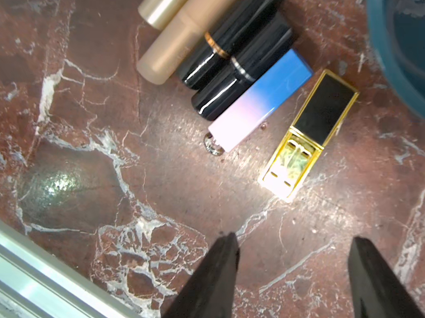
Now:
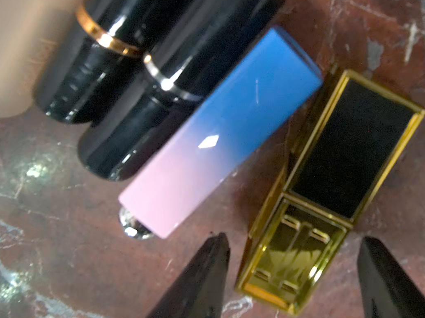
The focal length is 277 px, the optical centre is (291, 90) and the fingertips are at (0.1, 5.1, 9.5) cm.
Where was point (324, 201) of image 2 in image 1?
[309, 134]
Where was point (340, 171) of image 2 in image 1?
[318, 119]
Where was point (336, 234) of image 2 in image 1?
[315, 153]
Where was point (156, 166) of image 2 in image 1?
[229, 112]
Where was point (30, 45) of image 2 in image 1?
[179, 49]
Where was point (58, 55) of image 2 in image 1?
[190, 55]
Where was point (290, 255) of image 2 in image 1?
[290, 162]
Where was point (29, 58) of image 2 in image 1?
[177, 55]
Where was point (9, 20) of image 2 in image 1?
[173, 37]
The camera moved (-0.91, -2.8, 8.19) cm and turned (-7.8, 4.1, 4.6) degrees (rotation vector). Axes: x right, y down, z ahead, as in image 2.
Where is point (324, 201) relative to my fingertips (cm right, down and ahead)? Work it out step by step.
In image 1: (309, 134)
Lens distortion: small
Corrected for the turn = (309, 134) rotated by (7.8, -4.1, -4.6) degrees = (291, 95)
Shift in y = 95 − 201 = -106 px
Pixels from centre = 95 − 90 = 5 px
Depth = (focal length × move down − pixels from centre × move ahead) ÷ shift = (277 × (-2.8) − 5 × 8.19) ÷ (-106) = (-775.6 − 40.95) ÷ (-106) = -816.55 ÷ (-106) = 7.7 cm
Right of the camera ≈ 0.9 cm
Down from the camera ≈ 2.9 cm
Offset = (right, down, depth) − fingertips = (0.9, 2.9, 7.7) − (0.1, 5.1, 9.5) = (0.8, -2.2, -1.8) cm
Between the fingers? no
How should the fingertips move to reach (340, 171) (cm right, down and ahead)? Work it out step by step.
In image 1: (318, 119)
Lens distortion: small
Corrected for the turn = (318, 119) rotated by (7.8, -4.1, -4.6) degrees = (299, 80)
Shift in y = 80 − 171 = -91 px
Pixels from centre = 80 − 90 = -10 px
Depth = (focal length × move down − pixels from centre × move ahead) ÷ shift = (277 × (-2.8) − (-10) × 8.19) ÷ (-91) = (-775.6 − (-81.9)) ÷ (-91) = -693.7 ÷ (-91) = 7.6 cm
Right of the camera = (x − centre x) × depth ÷ focal length = (340 − 291) × 7.6 ÷ 277 = 1.3 cm
Down from the camera = (y − centre y) × depth ÷ focal length = (171 − 90) × 7.6 ÷ 277 = 2.2 cm
Offset = (right, down, depth) − fingertips = (1.3, 2.2, 7.6) − (0.1, 5.1, 9.5) = (1.2, -2.9, -1.9) cm
Between the fingers? no
